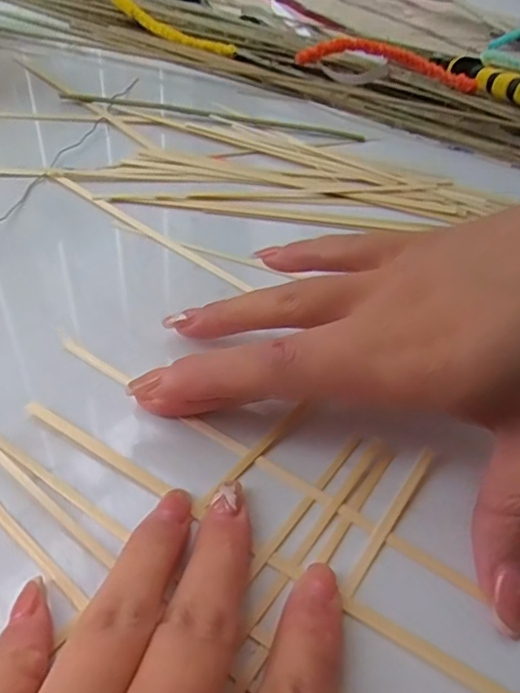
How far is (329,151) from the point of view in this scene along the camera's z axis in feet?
1.043

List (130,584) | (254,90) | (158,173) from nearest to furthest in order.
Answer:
(130,584)
(158,173)
(254,90)

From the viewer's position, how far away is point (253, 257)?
0.208 metres

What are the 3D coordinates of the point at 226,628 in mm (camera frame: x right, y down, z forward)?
(-7, 60, 118)

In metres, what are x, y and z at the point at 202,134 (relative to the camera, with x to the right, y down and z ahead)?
(-0.033, -0.122, 0.319)

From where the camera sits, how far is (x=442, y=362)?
0.459ft

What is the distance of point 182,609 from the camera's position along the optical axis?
0.387 feet

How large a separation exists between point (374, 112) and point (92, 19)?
0.785ft

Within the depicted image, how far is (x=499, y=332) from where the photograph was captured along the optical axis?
0.136m

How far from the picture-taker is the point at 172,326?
19.9 centimetres

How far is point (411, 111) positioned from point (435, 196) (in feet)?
0.339

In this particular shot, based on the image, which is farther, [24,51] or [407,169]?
[24,51]

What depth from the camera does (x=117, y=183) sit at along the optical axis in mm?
275

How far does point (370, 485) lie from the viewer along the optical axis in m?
0.168

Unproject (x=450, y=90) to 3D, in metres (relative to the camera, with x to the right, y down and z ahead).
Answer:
(0.125, -0.168, 0.367)

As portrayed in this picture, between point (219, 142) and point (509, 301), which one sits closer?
point (509, 301)

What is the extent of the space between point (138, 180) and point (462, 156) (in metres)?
0.193

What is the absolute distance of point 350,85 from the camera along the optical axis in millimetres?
380

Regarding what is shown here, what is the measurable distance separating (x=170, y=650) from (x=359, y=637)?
5.4cm

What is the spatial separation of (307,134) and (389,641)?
27.8 cm

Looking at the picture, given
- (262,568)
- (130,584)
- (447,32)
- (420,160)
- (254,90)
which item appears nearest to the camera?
(130,584)

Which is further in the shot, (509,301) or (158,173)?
(158,173)
